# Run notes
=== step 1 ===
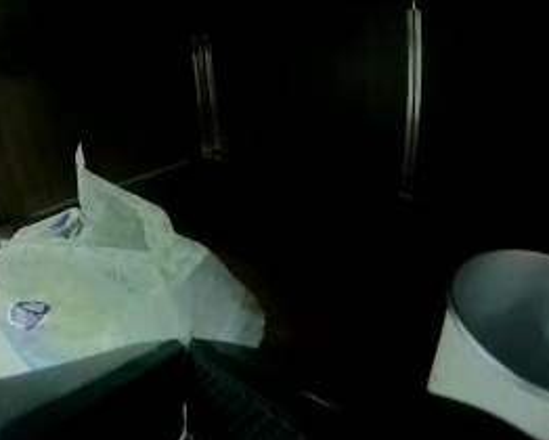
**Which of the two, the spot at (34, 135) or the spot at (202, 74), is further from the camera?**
The more distant is the spot at (202, 74).

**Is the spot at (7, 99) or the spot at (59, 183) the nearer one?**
Pretty sure it's the spot at (7, 99).

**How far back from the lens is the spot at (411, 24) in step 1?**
Somewhere near 30.6 cm.

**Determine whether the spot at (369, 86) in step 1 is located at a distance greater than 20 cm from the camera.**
Yes.

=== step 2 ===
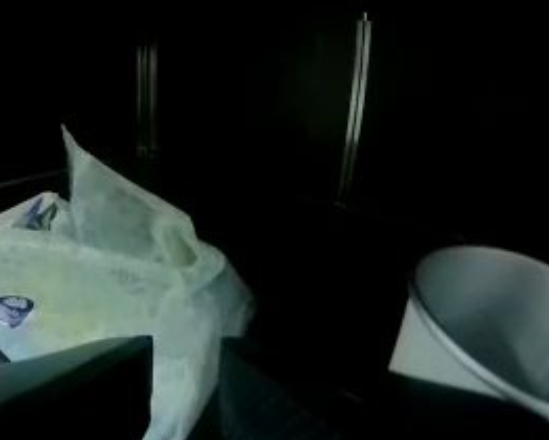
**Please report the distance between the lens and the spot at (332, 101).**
Roughly 34.6 cm.

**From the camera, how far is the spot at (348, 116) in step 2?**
34.2 cm.

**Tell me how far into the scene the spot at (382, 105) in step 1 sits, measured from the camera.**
36.2 cm or so.

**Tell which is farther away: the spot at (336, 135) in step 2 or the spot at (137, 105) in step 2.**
The spot at (137, 105) in step 2 is the more distant one.

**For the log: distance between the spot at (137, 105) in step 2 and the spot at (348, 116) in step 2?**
Just about 35.7 cm.

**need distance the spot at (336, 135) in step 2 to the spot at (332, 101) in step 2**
The distance is about 3.8 cm.

